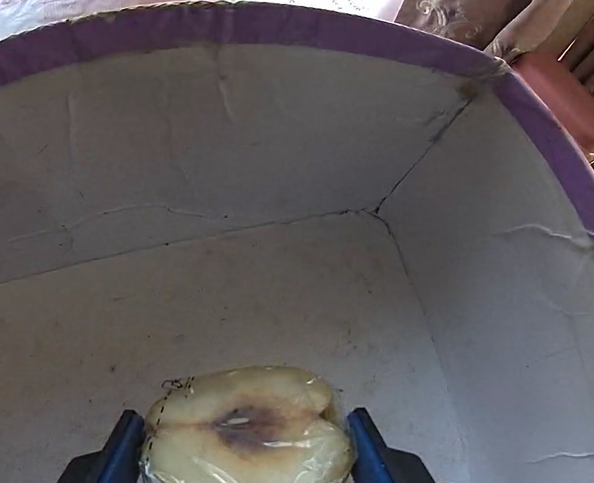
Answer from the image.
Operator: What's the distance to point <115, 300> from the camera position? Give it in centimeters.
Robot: 16.2 centimeters.
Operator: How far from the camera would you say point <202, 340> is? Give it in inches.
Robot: 6.5 inches.
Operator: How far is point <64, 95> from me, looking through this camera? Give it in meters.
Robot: 0.097 meters.
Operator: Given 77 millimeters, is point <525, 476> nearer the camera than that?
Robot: No.
